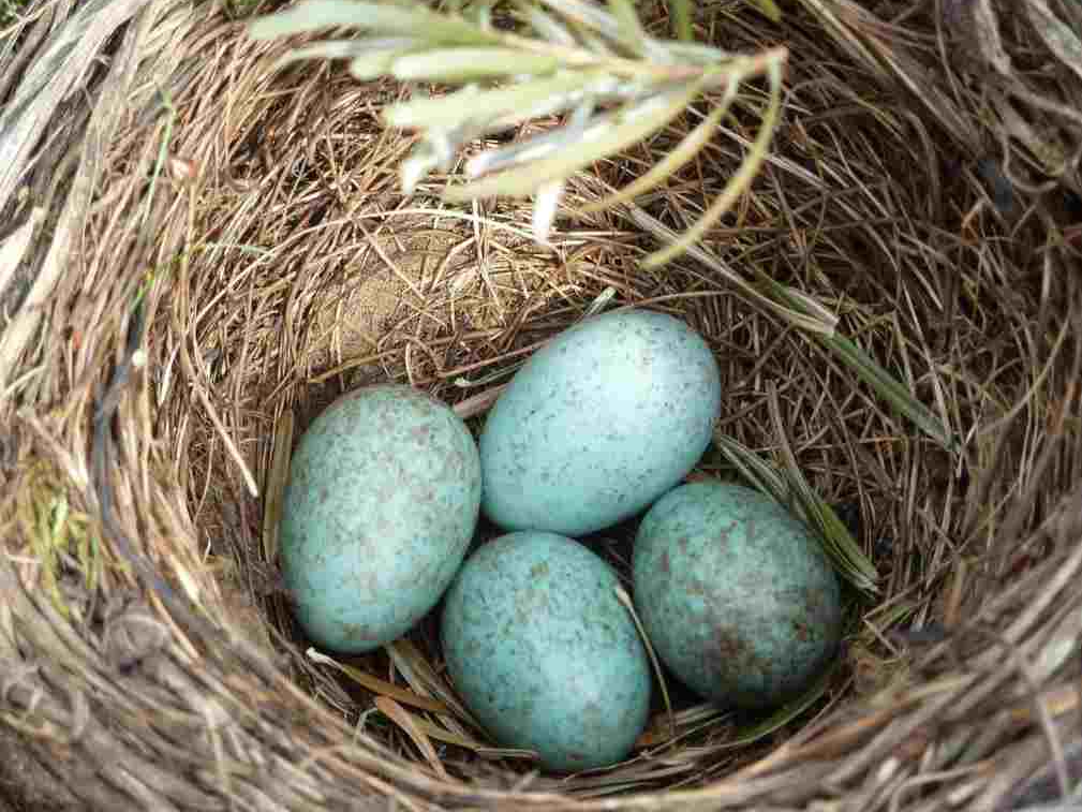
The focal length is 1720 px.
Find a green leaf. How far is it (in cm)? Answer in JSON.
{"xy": [579, 152], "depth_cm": 13.9}
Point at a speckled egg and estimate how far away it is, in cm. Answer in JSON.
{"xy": [375, 516], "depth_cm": 17.9}
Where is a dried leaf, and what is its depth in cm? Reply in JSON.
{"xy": [277, 483], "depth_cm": 19.4}
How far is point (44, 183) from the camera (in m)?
0.171
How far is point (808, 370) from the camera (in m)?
0.197
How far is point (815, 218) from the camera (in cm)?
19.6
